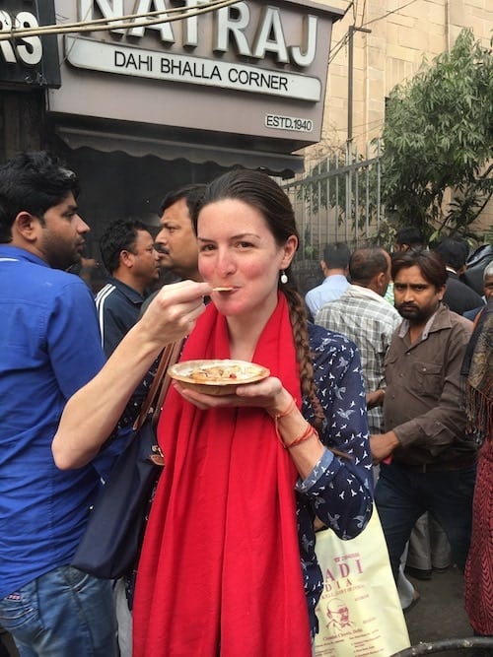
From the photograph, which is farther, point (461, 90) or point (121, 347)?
point (461, 90)

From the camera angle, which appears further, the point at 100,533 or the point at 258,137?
the point at 258,137

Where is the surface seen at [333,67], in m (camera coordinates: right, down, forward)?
(1.53, -4.57, 9.63)

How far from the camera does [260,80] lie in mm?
6012

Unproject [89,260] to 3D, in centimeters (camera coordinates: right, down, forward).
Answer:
(-175, -76, 612)

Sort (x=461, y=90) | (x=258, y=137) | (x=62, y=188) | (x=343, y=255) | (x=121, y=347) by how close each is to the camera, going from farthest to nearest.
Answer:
(x=461, y=90)
(x=258, y=137)
(x=343, y=255)
(x=62, y=188)
(x=121, y=347)

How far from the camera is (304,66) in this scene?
6.21 meters

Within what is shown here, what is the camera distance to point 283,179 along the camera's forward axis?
720 centimetres

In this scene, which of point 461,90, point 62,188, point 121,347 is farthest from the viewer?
point 461,90

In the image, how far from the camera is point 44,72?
4.93 meters

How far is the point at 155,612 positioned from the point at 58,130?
5.14 metres

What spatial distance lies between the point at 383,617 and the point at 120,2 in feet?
18.0

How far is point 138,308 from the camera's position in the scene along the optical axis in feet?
12.8

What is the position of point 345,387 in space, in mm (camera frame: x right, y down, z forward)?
(270, 161, 1500)

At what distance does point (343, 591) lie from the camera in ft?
7.27

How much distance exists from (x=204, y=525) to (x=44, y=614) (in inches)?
24.8

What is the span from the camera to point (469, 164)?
8.44 metres

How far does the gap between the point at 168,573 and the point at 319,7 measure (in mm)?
6391

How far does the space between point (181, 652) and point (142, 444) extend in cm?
53

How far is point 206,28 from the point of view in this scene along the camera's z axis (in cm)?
571

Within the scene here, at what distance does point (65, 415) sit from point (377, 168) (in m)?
5.84

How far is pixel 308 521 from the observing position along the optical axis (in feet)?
4.88

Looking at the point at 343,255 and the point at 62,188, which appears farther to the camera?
the point at 343,255
